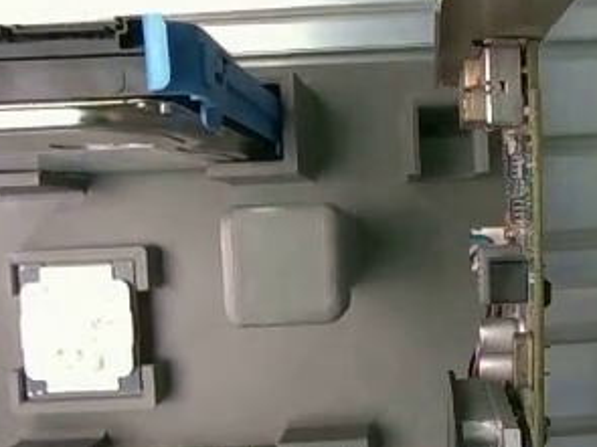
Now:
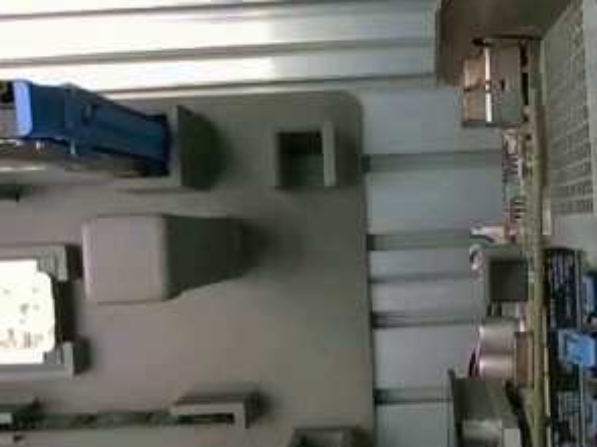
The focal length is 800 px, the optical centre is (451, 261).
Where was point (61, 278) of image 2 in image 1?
[141, 286]
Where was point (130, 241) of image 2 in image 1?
[288, 238]
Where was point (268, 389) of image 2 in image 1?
[385, 421]
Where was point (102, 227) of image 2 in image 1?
[248, 220]
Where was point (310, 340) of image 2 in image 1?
[438, 361]
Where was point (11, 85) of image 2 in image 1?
[137, 23]
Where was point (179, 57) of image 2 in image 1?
[279, 18]
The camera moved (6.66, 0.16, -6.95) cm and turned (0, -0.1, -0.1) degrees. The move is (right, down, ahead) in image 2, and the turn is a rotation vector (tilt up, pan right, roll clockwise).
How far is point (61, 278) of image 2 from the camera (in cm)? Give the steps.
In image 1: (141, 286)
Lens distortion: small
Without the rotation = (141, 286) rotated by (0, 0.1, 0.1) degrees = (143, 285)
Parallax in x = 143 - 61 = 82 px
Pixels from centre = 143 - 451 = -308 px
Depth = (focal length · move right - pixels from centre · move ahead) / parallax = (800 · 6.66 - (-308) · (-6.95)) / 82 = (5328 - 2140.6) / 82 = 3187.4 / 82 = 38.9 cm
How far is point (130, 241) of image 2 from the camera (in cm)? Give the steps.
In image 1: (288, 238)
Lens distortion: small
Without the rotation = (288, 238) rotated by (0, 0.1, 0.1) degrees = (289, 238)
Parallax in x = 289 - 130 = 159 px
Pixels from centre = 289 - 451 = -162 px
Depth = (focal length · move right - pixels from centre · move ahead) / parallax = (800 · 6.66 - (-162) · (-6.95)) / 159 = (5328 - 1125.9) / 159 = 4202.1 / 159 = 26.4 cm
